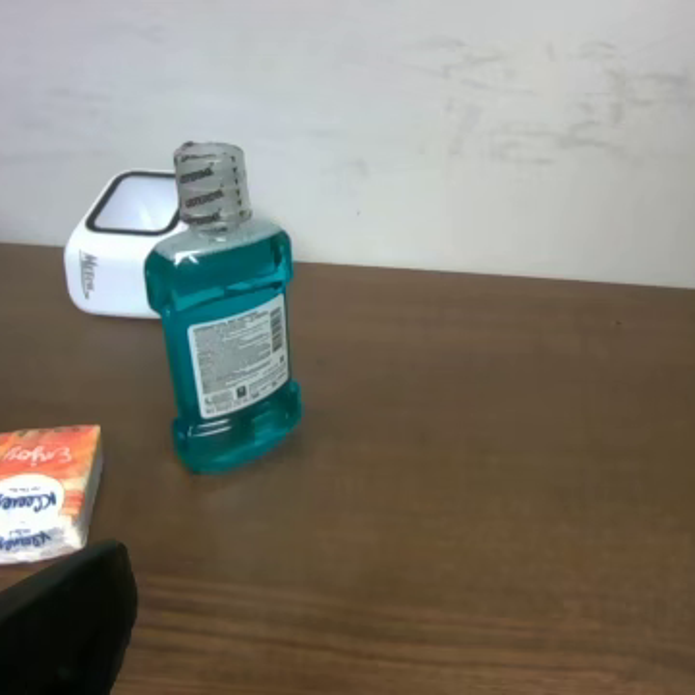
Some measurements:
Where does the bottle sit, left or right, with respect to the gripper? Left
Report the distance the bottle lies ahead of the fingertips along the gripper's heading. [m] 0.220 metres
